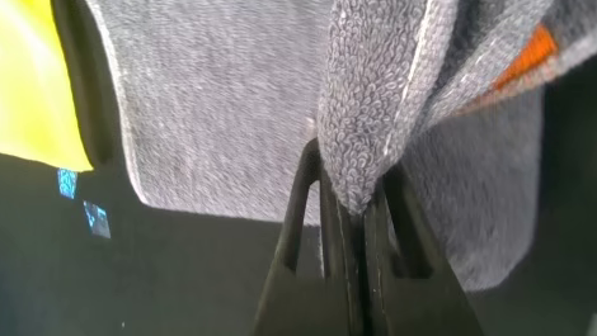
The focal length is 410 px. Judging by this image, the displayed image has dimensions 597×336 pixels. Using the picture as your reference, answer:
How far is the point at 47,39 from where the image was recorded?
0.830 feet

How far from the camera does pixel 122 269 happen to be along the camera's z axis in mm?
315

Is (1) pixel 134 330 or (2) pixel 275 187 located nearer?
(2) pixel 275 187

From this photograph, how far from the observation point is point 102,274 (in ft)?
1.075

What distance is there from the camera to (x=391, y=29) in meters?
0.094

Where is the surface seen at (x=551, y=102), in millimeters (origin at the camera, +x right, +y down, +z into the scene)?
(103, -27, 163)

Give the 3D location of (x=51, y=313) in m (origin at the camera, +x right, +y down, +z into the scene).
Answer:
(-0.223, 0.132, 0.378)

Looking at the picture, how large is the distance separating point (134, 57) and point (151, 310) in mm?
194

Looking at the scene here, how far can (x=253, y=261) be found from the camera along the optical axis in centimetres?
26.0

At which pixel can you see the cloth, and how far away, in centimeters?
[418, 74], 9.3 centimeters

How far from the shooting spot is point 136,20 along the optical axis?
8.42 inches

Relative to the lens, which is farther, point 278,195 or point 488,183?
point 278,195

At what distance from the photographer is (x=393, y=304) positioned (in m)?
0.075

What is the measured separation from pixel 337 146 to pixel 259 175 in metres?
0.123

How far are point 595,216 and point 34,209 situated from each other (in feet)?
1.232

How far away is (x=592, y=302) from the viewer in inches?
7.24

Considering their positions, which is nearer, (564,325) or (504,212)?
(504,212)
